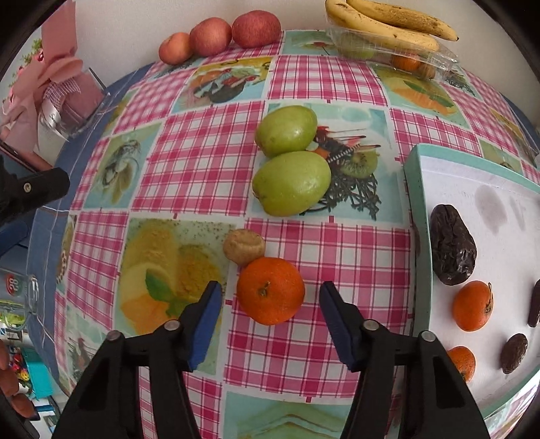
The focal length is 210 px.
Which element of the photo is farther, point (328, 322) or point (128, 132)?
point (128, 132)

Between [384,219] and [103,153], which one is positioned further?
[103,153]

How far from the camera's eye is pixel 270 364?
11.8cm

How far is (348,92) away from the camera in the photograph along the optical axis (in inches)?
6.42

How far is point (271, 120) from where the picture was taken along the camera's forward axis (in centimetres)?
13.1

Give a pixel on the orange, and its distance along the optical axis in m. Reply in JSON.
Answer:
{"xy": [270, 290], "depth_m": 0.102}

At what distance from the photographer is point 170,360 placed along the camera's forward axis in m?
0.05

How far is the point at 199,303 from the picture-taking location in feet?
0.28

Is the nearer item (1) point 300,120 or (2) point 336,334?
(2) point 336,334

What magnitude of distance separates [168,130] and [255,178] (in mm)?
151

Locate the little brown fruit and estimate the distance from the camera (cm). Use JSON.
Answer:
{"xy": [244, 245], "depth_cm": 12.2}

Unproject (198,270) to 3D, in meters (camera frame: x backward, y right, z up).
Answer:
(-0.144, -0.052, -0.028)

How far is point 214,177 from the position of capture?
165 millimetres

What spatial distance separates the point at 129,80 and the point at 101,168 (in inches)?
11.43

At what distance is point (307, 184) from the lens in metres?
0.12

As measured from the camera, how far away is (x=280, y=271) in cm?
10.7

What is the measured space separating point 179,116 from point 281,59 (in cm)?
15.3

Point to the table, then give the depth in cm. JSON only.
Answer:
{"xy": [354, 253], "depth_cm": 12.9}

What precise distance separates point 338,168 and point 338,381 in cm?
15.5

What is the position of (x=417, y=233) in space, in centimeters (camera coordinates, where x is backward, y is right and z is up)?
(-11.2, 9.9, -0.1)
